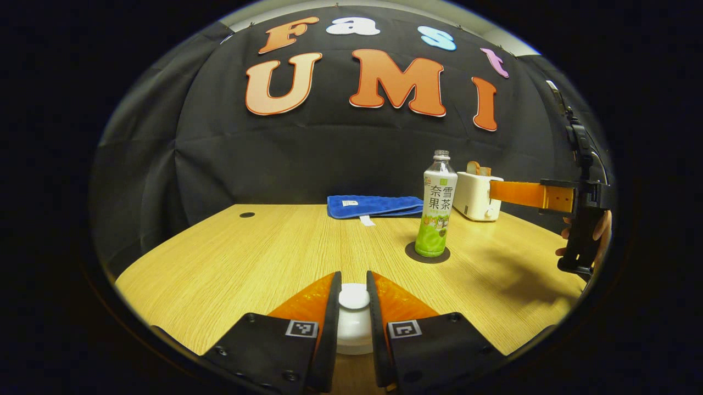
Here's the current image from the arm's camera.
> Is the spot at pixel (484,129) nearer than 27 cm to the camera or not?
Nope
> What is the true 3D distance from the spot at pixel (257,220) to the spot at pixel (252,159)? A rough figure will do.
27 cm
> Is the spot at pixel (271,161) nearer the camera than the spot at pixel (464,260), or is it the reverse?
The spot at pixel (464,260)
